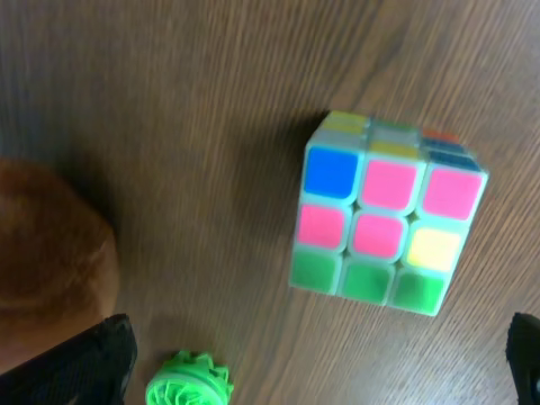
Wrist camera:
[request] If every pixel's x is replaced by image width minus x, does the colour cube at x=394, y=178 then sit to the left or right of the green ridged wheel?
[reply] Left.
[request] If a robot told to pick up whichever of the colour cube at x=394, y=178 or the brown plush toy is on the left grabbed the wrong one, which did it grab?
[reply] The colour cube.
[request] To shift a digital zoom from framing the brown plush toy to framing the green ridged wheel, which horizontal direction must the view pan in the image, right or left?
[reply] Right.
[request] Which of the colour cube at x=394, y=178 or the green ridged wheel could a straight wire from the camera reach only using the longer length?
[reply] The green ridged wheel.
